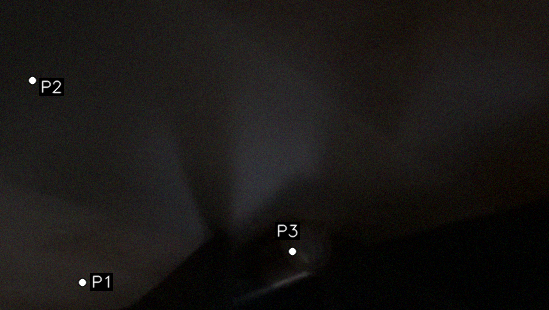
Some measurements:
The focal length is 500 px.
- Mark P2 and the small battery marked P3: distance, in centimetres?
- Around 5.3 cm.
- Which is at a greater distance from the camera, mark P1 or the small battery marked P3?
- That would be mark P1.
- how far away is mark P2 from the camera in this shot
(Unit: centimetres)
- Estimated at 5.3 cm.
